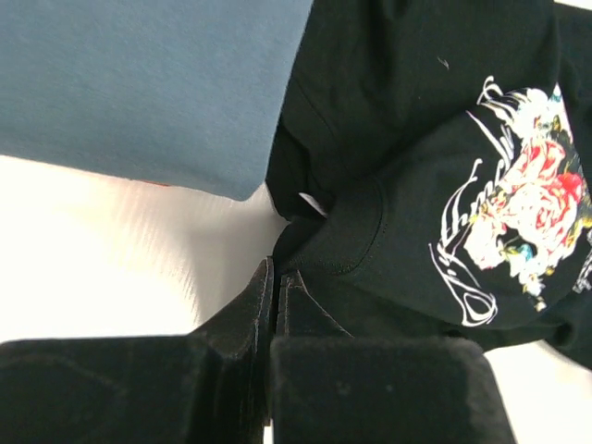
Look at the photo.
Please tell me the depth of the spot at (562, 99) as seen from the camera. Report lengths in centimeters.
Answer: 33.8
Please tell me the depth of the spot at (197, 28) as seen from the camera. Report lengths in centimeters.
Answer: 10.2
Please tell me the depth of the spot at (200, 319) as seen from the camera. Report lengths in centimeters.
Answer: 23.3
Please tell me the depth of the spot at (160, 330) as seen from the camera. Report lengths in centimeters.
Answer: 22.2
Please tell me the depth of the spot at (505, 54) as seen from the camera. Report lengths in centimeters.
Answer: 27.7
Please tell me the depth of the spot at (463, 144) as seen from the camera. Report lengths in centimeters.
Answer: 24.0
